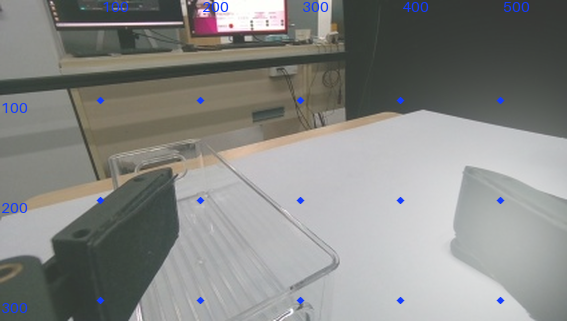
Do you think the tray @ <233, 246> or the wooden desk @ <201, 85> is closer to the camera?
tray
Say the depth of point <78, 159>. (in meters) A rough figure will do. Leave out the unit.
1.2
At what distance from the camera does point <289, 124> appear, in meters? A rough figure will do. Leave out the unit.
2.0
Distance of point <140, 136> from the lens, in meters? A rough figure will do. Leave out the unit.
1.4
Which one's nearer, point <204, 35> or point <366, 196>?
point <366, 196>
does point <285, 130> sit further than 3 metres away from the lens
no
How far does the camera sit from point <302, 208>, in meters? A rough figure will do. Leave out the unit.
0.3
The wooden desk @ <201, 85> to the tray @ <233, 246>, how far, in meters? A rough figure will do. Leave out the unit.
1.3
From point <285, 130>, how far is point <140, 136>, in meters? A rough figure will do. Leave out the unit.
1.0
